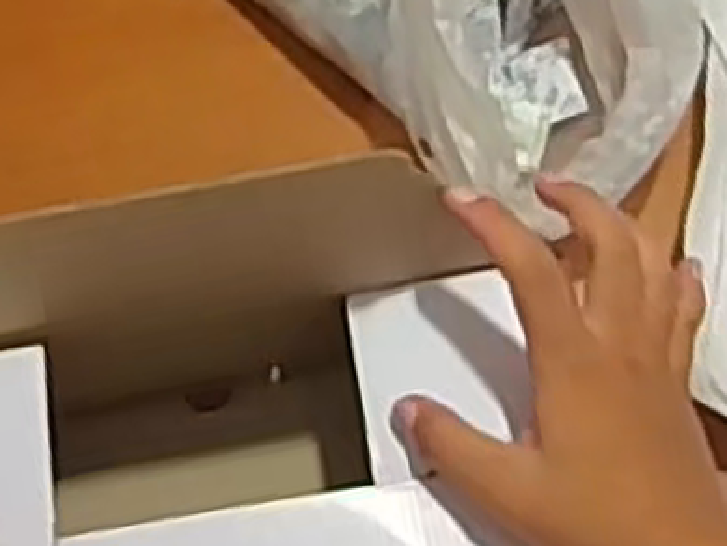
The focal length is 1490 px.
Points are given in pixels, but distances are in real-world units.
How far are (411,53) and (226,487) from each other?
0.201 meters

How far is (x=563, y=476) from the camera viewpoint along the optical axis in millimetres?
495

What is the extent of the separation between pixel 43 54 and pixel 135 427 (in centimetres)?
19.3

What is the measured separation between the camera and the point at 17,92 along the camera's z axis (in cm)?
70.2

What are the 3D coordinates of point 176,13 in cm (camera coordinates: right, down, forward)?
(-9.1, -12.5, 71.5)

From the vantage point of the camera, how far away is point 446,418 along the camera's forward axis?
521 millimetres

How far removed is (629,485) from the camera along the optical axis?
1.626 ft

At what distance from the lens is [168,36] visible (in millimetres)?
711

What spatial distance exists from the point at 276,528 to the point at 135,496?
10.4 centimetres

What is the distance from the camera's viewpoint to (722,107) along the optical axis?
67.1 cm

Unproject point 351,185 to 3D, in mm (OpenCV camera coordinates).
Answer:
(-5, -33, 564)

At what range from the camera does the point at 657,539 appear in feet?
1.609

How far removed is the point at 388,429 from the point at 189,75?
23.8 centimetres

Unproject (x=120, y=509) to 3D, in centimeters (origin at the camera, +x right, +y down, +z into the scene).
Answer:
(-10.2, 9.9, 62.3)

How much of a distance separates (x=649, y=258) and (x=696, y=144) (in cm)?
15.3

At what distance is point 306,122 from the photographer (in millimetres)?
686

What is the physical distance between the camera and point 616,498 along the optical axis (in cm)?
49.3
